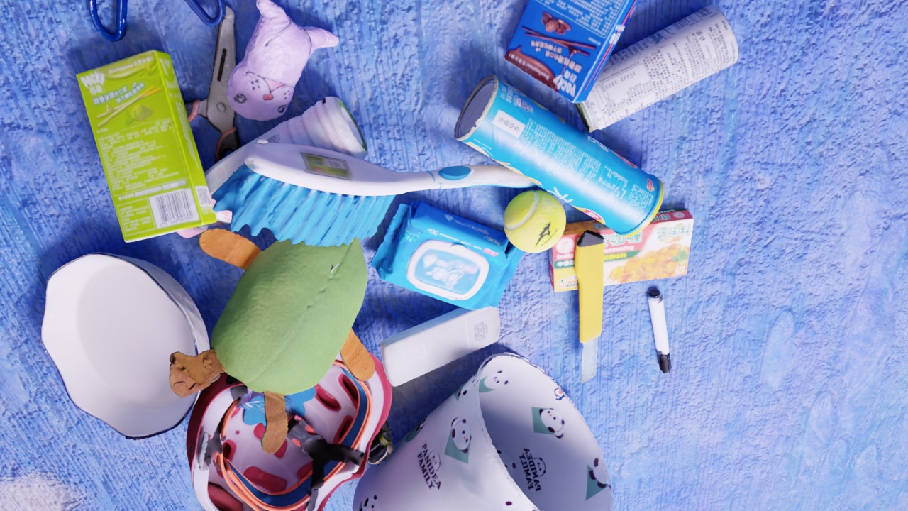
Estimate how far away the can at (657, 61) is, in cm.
60.7
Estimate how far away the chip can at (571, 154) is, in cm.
64.4
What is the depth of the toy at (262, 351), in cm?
64.3
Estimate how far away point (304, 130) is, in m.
0.59
